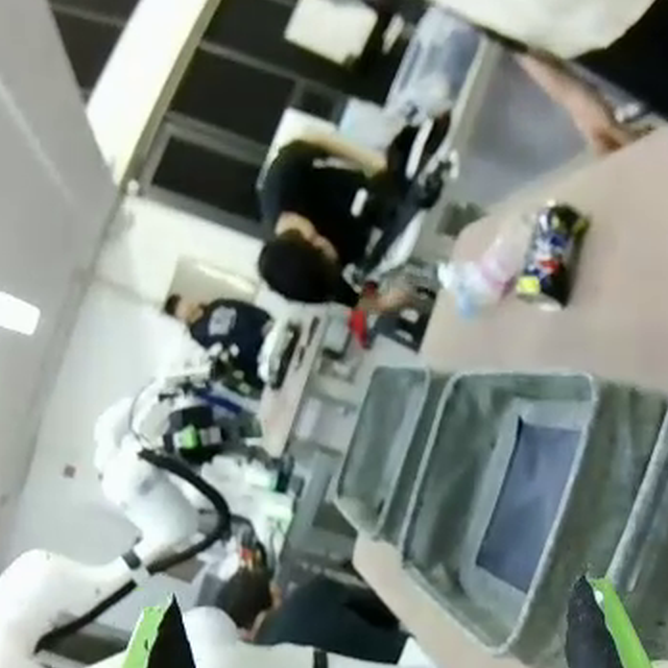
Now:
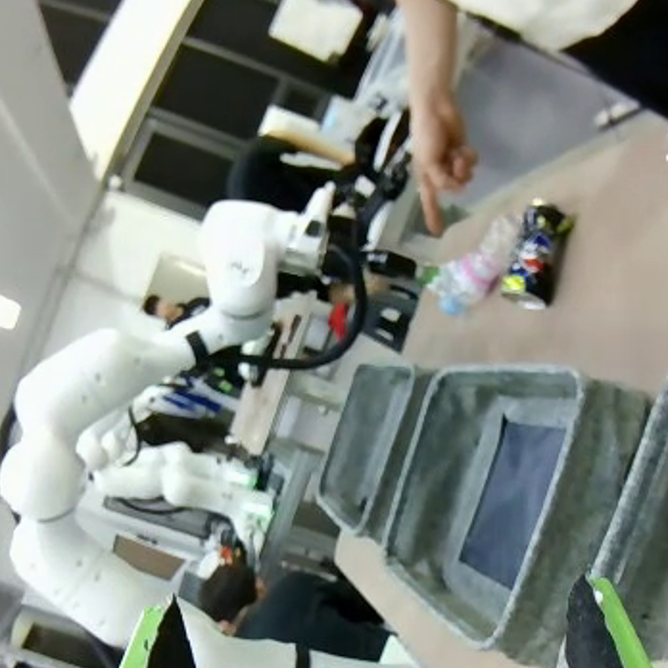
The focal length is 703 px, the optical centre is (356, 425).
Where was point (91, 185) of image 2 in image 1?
[109, 190]
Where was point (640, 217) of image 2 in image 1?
[654, 217]
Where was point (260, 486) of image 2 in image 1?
[280, 488]
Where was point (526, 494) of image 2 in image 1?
[542, 497]
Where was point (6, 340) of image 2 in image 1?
[26, 345]
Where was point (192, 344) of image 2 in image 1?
moved
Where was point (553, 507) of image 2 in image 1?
[569, 511]
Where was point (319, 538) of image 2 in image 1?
[340, 540]
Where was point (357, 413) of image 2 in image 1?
[374, 415]
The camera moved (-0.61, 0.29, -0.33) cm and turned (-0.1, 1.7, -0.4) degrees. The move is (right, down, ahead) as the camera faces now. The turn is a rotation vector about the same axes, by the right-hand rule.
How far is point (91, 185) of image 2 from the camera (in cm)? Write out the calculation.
In image 1: (109, 190)
Lens distortion: too large to triangulate
Estimated depth ≈ 520.7 cm
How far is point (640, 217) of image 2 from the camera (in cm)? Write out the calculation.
In image 1: (654, 217)
Lens distortion: too large to triangulate
Estimated depth ≈ 60.6 cm
